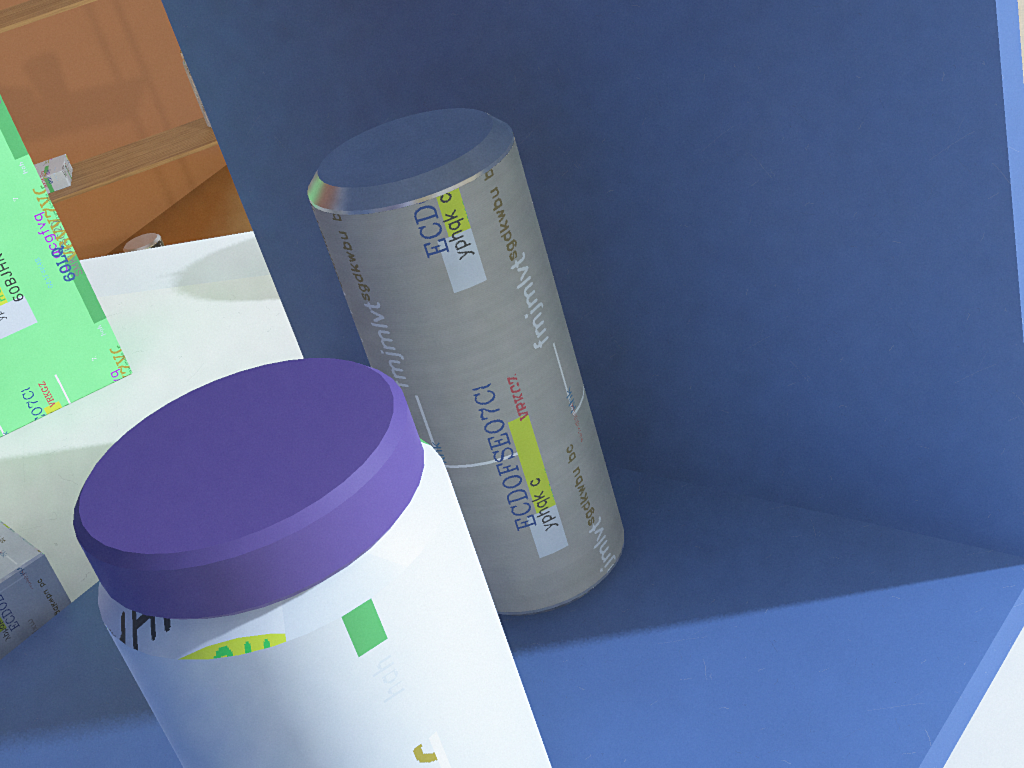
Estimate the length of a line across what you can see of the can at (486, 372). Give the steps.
Real size ≈ 13.9 cm
Endpoints: (393, 120), (571, 602)
Size in the image = √((571 - 393)² + (602 - 120)²) = 514 px
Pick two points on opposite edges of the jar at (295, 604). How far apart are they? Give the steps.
Real size ≈ 6.8 cm
Endpoints: (127, 664), (471, 542)
Size in the image = √((471 - 127)² + (664 - 542)²) = 365 px
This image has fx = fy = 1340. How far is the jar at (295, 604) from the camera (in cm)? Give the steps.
Distance from the camera = focal length · real size / size in the image = 1340 · 6.8 / 365 = 25.0 cm
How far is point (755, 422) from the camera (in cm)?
37.8
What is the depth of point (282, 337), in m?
0.60
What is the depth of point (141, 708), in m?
0.39
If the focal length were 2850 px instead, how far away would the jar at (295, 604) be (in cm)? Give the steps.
Distance from the camera = focal length · real size / size in the image = 2850 · 6.8 / 365 = 53.1 cm
